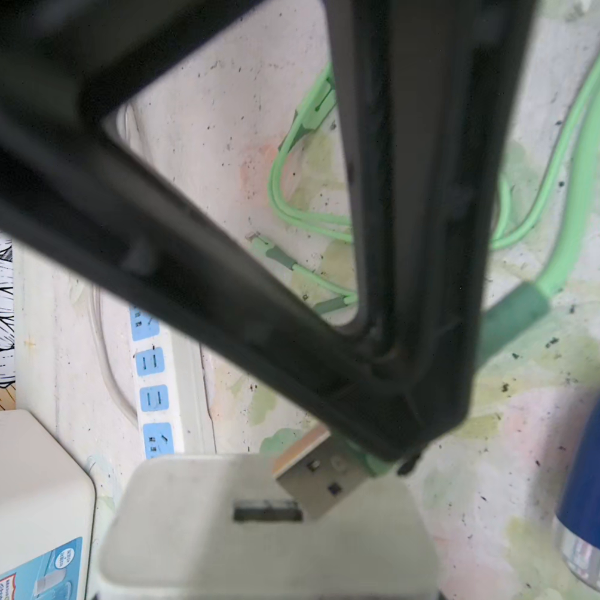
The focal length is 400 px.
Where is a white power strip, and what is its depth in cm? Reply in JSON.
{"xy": [177, 429], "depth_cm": 27.0}
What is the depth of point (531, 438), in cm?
16.4
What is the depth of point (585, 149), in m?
0.15
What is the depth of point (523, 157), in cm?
16.3
